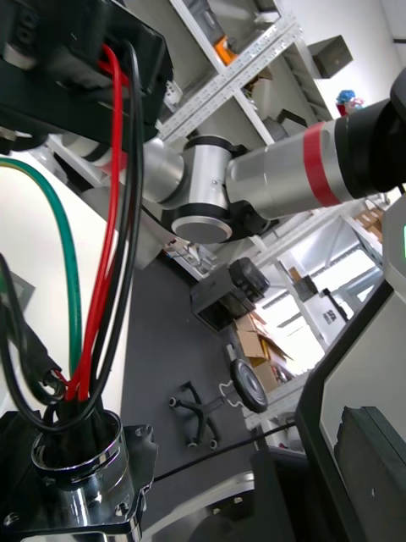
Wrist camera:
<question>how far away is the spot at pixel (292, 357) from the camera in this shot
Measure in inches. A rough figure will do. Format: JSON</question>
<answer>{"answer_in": 112}</answer>
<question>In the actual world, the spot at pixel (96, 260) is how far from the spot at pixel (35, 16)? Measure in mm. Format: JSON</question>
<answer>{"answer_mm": 661}</answer>
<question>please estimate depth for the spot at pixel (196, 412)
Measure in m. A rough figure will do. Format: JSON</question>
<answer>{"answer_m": 1.94}</answer>
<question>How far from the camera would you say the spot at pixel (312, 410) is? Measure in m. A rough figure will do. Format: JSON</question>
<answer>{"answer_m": 0.21}</answer>
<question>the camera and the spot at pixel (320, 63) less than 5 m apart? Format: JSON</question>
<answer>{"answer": true}</answer>
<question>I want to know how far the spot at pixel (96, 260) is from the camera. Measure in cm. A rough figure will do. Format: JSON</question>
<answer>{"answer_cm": 78}</answer>
